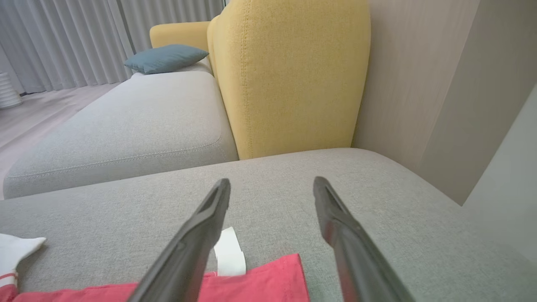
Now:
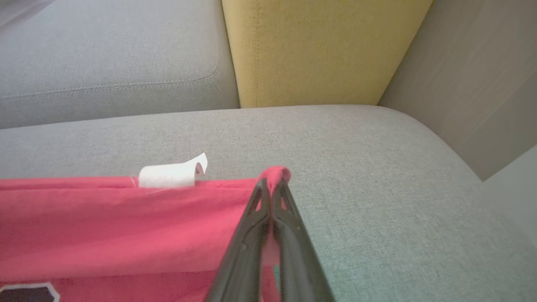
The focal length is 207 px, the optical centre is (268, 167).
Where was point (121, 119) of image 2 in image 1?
[151, 174]
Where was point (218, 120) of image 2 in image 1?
[223, 167]
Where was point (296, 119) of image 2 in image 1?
[281, 161]
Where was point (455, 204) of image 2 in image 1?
[406, 201]
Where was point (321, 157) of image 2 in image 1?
[300, 181]
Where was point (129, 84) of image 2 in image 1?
[154, 154]
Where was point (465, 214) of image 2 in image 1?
[415, 207]
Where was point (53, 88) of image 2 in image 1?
[95, 161]
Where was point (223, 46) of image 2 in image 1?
[224, 122]
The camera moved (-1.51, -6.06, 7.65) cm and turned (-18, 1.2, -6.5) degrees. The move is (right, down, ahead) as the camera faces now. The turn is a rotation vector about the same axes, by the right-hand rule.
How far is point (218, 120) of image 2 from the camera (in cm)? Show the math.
In image 1: (223, 167)
Lens distortion: small
Corrected for the turn = (223, 167) rotated by (18, -1.2, 6.5) degrees = (220, 94)
Parallax in y = 94 − 120 = -26 px
Pixels from centre = 94 − 167 = -73 px
Depth = (focal length × move down − pixels from centre × move ahead) / parallax = (207 × (-6.06) − (-73) × 7.65) / (-26) = (-1254.42 − (-558.45)) / (-26) = -695.97 / (-26) = 26.8 cm
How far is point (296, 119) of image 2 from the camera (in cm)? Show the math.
In image 1: (281, 161)
Lens distortion: small
Corrected for the turn = (281, 161) rotated by (18, -1.2, 6.5) degrees = (282, 95)
Parallax in y = 95 − 119 = -24 px
Pixels from centre = 95 − 167 = -72 px
Depth = (focal length × move down − pixels from centre × move ahead) / parallax = (207 × (-6.06) − (-72) × 7.65) / (-24) = (-1254.42 − (-550.8)) / (-24) = -703.62 / (-24) = 29.3 cm
